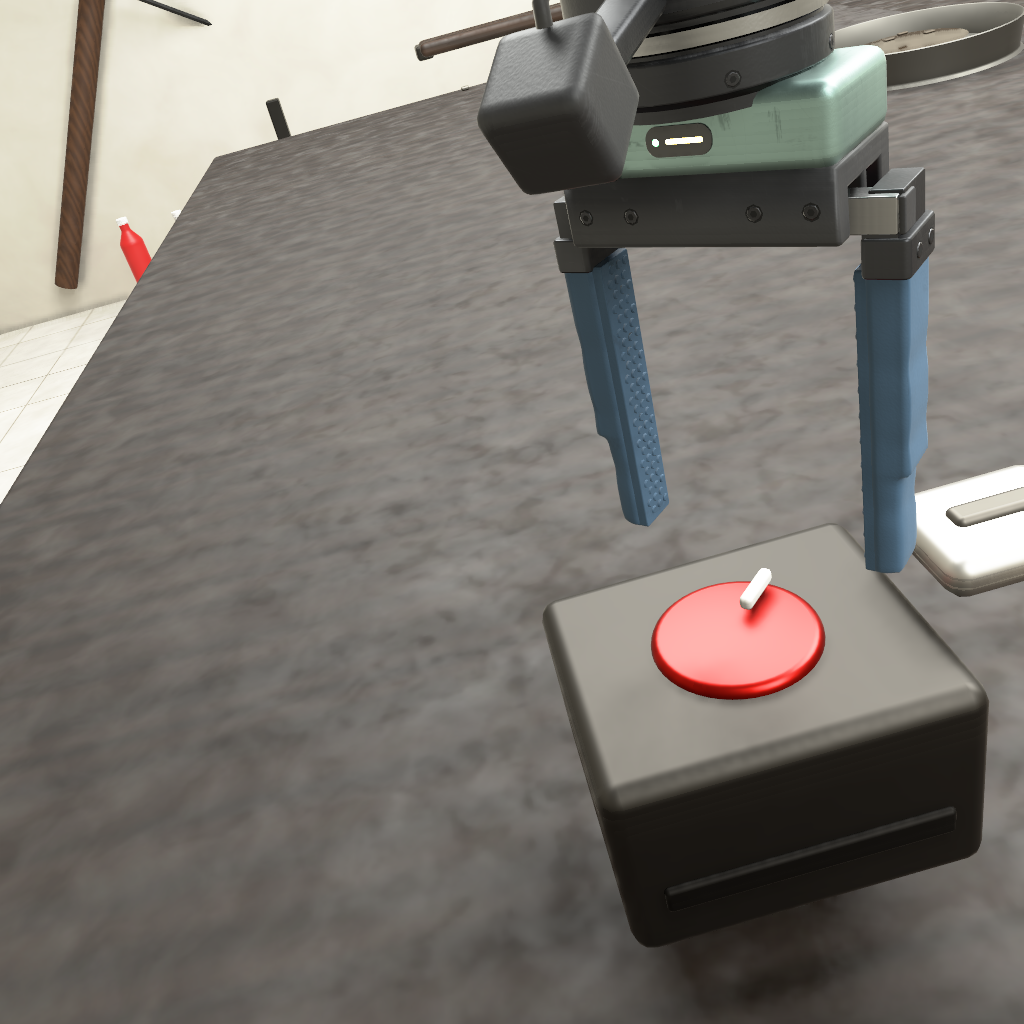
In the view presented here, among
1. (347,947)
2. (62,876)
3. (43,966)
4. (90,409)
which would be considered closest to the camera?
(347,947)

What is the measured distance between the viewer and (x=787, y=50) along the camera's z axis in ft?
0.73

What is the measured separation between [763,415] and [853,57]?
55.7 centimetres

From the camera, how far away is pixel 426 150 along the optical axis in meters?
2.03

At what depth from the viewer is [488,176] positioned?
5.572ft

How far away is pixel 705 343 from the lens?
3.002 ft

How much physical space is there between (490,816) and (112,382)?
3.085ft

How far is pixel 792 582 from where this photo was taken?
38.8cm

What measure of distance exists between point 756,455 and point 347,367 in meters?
0.53

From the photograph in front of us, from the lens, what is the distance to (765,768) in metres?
0.32

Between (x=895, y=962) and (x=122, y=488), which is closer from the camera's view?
(x=895, y=962)

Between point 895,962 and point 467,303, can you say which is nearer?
point 895,962

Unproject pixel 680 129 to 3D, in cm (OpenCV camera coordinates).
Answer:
(4.3, -9.8, 24.4)

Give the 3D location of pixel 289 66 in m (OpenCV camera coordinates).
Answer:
(-0.985, -1.971, 4.212)

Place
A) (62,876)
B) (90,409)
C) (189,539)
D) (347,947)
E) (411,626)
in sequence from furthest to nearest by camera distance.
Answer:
(90,409)
(189,539)
(411,626)
(62,876)
(347,947)

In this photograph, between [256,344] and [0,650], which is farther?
[256,344]

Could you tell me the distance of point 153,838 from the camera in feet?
1.76

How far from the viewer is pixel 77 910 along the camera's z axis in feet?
1.66

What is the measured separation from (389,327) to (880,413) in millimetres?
945

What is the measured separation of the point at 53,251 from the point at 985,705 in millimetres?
4896

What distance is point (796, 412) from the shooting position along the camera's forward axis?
768 millimetres

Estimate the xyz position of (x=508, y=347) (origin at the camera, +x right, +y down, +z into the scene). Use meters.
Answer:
(-0.004, -0.176, 1.019)

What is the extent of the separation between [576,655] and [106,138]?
461.1 cm
